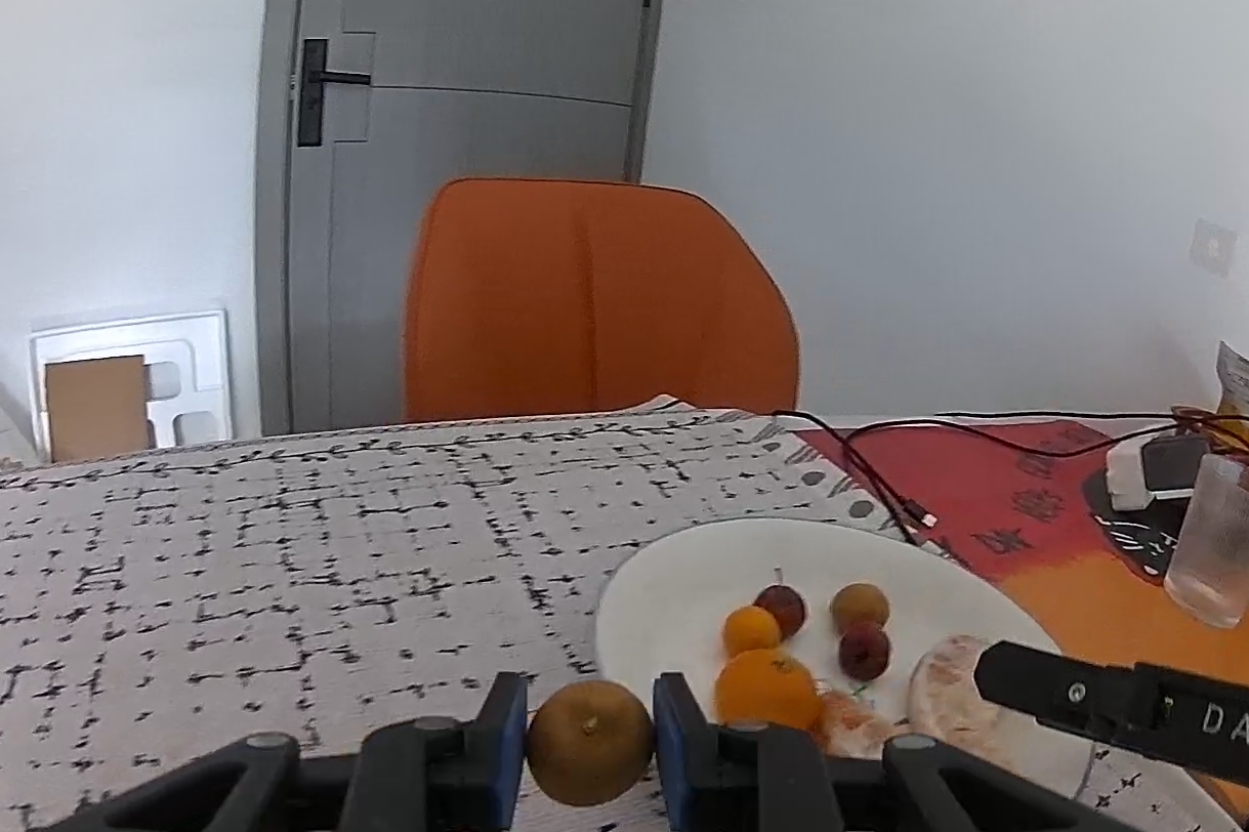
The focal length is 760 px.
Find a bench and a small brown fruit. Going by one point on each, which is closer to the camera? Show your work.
Bench: at (193, 565), depth ≈ 33.6 cm
Small brown fruit: at (589, 744), depth ≈ 12.2 cm
Comparison: 12.2 < 33.6
Answer: small brown fruit
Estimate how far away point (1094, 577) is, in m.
0.436
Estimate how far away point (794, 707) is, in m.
0.259
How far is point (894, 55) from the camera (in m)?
0.942
